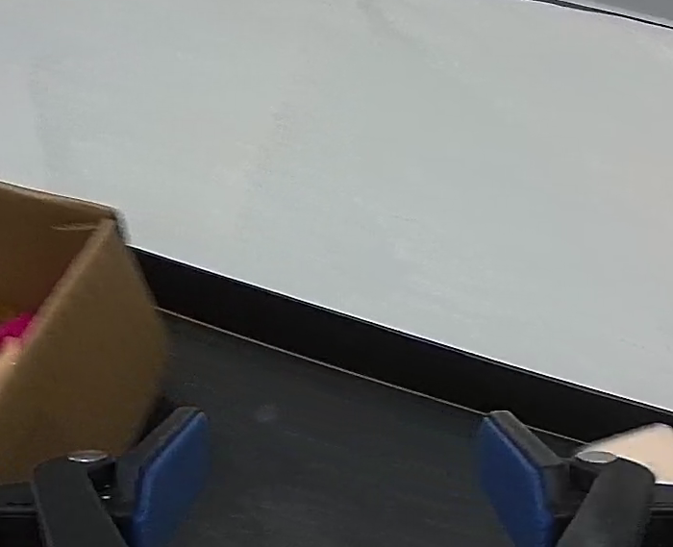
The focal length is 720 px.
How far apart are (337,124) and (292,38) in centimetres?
11.7

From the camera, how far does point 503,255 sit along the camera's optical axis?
0.368 meters

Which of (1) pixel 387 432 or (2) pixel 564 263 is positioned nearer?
(1) pixel 387 432

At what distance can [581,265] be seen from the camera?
1.189ft

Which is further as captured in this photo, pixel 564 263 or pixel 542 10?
pixel 542 10

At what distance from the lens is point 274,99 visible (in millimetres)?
465

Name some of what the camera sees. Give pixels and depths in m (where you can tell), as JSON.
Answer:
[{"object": "black tray", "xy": [370, 415], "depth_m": 0.299}, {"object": "small pale block", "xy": [649, 451]}]

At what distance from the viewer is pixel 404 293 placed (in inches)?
13.77

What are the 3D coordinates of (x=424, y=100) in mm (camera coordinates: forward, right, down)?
(464, 58, -114)

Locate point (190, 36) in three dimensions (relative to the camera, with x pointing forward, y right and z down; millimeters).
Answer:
(525, -113, -182)

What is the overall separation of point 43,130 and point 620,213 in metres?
0.366

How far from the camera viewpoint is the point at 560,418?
28.3 centimetres

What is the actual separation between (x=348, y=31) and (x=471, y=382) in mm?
334

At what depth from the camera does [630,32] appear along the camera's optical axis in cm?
54.1

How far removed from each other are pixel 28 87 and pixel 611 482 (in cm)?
49.9

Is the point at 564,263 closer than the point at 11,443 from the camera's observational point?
No

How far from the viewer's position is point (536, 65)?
0.499 m

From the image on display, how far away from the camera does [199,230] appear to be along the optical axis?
1.250 feet
